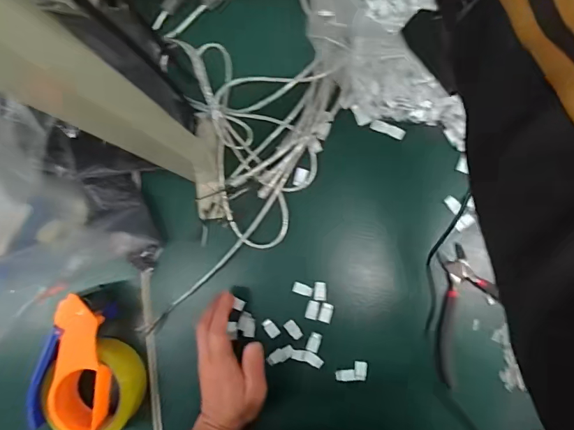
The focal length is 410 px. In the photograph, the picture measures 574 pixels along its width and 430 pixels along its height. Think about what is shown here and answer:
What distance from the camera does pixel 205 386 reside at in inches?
16.82

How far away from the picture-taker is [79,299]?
43.0cm

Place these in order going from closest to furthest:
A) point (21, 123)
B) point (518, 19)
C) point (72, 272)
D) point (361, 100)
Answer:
point (518, 19) → point (21, 123) → point (72, 272) → point (361, 100)

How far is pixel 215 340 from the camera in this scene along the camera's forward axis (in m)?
0.421

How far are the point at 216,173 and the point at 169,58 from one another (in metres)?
0.158

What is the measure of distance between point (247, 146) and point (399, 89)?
187mm

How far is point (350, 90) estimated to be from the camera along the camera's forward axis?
470 millimetres

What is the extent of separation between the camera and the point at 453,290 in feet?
1.490

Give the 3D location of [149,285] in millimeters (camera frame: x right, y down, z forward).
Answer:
(-163, 83, 486)

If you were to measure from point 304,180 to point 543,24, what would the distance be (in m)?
0.287

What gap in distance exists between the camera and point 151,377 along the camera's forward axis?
486 millimetres

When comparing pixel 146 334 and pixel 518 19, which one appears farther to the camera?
pixel 146 334

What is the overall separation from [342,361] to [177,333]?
0.199 m

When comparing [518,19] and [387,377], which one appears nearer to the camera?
[518,19]

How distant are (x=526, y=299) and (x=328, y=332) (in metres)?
0.273

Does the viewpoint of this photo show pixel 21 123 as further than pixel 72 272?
No

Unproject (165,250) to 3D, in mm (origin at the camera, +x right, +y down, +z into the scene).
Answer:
(-147, 44, 498)

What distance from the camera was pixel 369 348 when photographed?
1.586 ft

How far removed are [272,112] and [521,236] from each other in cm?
31.6

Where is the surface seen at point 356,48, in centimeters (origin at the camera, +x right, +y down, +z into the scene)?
(7.7, -18.5, 45.7)

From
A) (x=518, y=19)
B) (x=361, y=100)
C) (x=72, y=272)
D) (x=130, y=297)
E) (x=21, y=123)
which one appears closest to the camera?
(x=518, y=19)

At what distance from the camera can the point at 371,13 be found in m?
0.447

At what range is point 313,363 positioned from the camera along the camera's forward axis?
18.41 inches
